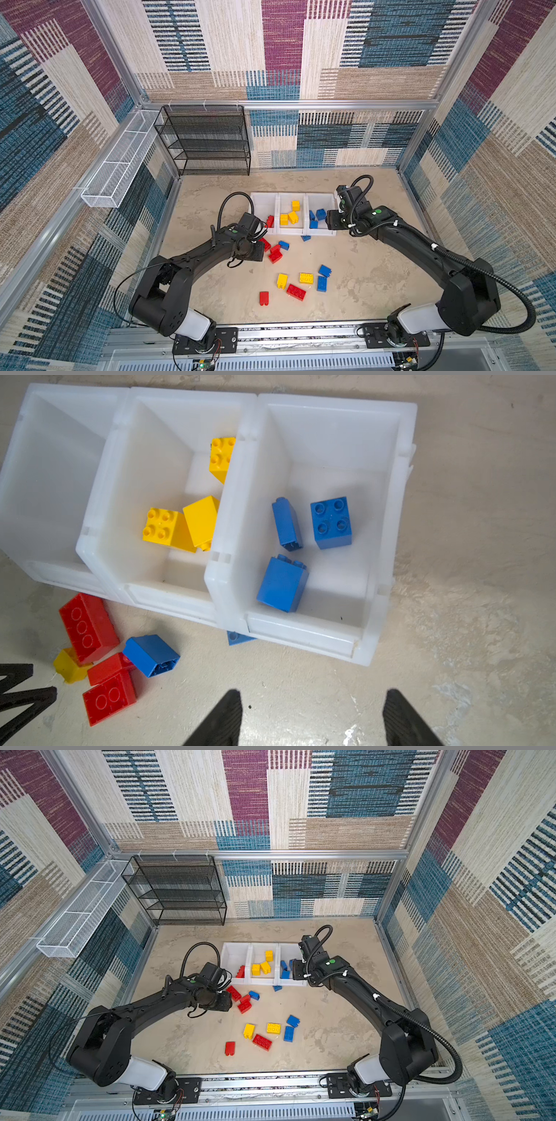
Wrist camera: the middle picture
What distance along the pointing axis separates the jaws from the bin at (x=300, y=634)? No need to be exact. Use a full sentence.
Ignoring sideways offset, the bin at (x=300, y=634) is ahead of the fingertips along the gripper's pointing direction by 0.09 m.
